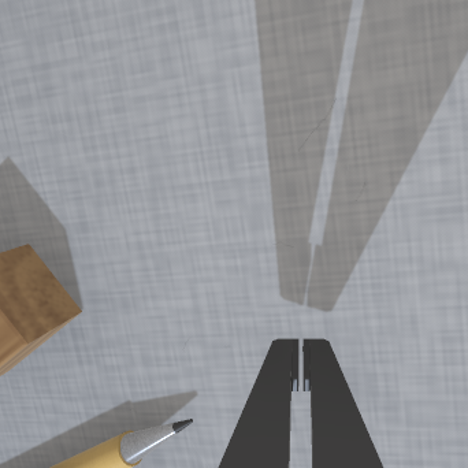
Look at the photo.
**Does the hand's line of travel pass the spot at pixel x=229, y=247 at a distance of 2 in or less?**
yes

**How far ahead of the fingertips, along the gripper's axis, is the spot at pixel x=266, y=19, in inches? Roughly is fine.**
1 in

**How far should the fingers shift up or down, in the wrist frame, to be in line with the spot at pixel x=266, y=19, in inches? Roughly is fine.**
3 in up

